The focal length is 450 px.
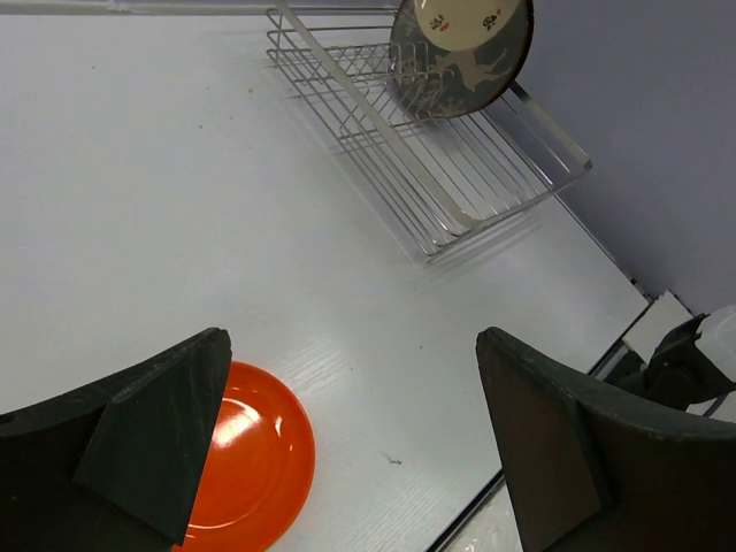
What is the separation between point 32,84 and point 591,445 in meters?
0.58

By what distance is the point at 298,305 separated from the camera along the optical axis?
0.45 meters

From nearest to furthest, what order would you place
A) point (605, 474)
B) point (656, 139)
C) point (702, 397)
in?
point (605, 474) < point (702, 397) < point (656, 139)

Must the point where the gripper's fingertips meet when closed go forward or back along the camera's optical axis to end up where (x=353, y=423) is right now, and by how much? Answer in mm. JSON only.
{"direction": "forward", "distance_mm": 262}

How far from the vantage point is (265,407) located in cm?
38.1

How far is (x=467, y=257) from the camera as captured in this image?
0.59 meters

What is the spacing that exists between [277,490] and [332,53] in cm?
63.2

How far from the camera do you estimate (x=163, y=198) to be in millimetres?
450

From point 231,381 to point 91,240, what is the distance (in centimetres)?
17.9

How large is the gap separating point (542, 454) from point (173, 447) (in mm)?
83

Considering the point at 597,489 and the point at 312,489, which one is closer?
the point at 597,489

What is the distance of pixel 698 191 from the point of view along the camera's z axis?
66.3 cm

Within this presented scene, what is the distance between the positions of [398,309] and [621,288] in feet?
1.36

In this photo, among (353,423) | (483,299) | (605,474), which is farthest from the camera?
(483,299)

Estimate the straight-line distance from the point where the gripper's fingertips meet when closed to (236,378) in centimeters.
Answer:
26.2

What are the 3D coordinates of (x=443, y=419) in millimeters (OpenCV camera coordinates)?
(72, 137, 452)

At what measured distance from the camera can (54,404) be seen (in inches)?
3.27

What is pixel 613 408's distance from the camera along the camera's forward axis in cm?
7.6

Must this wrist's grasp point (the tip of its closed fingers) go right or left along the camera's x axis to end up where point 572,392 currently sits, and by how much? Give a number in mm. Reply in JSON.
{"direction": "right", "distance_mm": 45}

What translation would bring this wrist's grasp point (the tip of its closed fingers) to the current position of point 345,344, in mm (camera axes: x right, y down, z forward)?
(-20, 45, 300)

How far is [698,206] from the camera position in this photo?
0.67m

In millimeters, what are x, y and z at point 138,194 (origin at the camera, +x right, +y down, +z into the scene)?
(-229, -86, 440)

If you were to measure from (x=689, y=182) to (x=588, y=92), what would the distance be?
20.9 cm

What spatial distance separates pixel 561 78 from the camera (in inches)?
29.27

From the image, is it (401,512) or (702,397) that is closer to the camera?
(401,512)

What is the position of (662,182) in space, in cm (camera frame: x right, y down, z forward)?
(45.3, -15.6, 69.1)

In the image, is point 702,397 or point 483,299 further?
point 483,299
